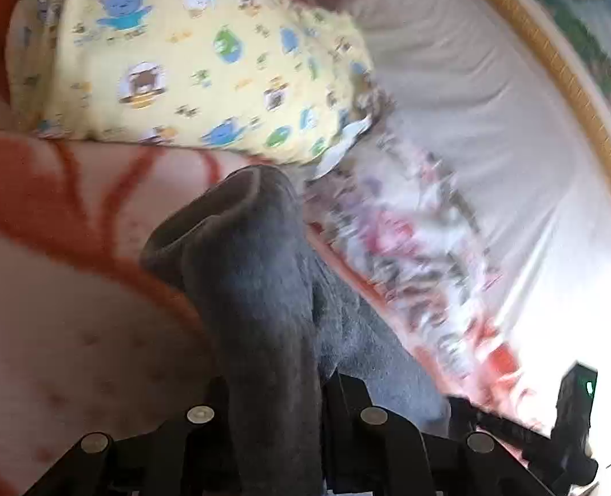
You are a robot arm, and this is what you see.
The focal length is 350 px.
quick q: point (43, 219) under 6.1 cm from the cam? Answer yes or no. no
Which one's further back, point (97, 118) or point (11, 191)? point (97, 118)
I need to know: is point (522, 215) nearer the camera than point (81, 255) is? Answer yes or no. no
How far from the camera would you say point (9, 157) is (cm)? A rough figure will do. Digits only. 14
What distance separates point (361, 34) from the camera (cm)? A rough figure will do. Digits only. 52
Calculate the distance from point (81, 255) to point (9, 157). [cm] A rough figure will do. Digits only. 7
